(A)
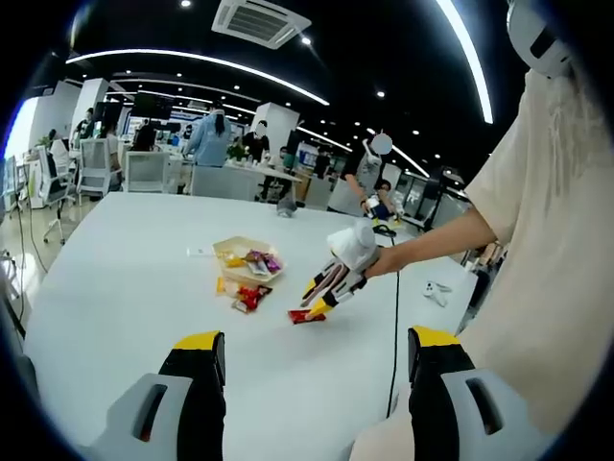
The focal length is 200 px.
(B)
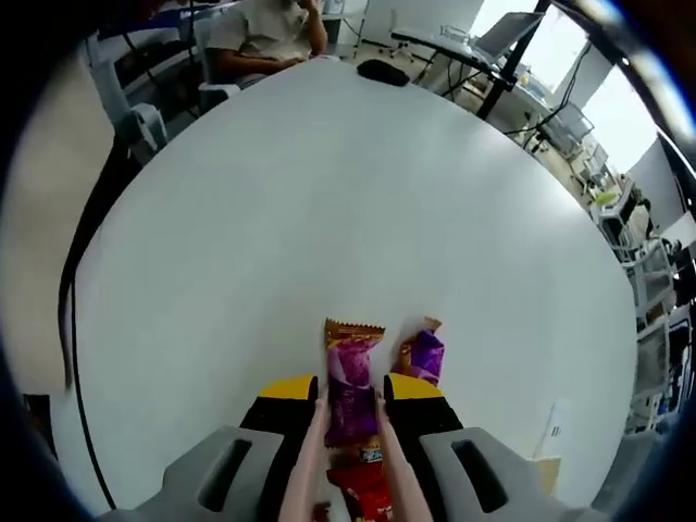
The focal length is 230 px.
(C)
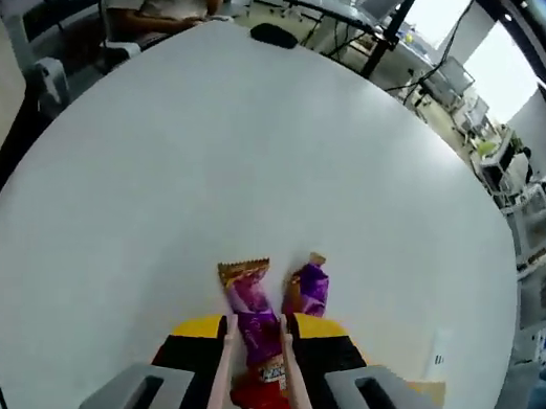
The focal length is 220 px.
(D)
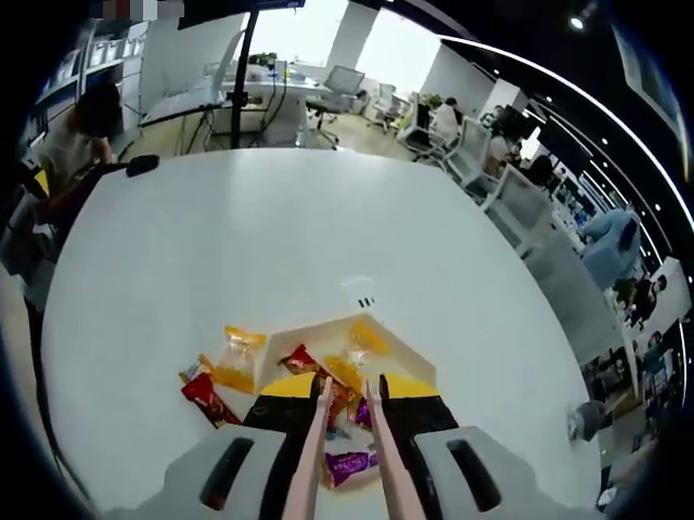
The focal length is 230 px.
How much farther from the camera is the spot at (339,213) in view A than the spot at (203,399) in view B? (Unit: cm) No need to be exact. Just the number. 154
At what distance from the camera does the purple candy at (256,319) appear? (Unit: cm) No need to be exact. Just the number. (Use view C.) 14
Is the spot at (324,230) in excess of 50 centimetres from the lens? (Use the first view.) Yes.
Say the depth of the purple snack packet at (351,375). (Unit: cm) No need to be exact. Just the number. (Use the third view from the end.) 13
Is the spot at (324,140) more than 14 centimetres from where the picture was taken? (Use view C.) Yes.
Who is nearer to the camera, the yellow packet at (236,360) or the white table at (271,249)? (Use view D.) yellow packet
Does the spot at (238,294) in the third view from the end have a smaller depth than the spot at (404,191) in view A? Yes.
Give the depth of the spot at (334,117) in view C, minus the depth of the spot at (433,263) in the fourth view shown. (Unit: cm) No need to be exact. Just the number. -13
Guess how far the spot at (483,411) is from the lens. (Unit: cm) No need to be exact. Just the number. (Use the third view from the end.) 14
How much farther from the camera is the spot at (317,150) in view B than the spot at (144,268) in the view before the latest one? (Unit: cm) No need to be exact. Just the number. 7
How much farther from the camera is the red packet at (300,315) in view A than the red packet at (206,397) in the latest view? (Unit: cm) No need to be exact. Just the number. 25
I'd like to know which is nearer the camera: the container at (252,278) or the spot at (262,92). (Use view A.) container at (252,278)
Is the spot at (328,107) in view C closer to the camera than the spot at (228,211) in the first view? Yes.
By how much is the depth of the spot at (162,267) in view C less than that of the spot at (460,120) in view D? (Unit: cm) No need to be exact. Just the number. 224
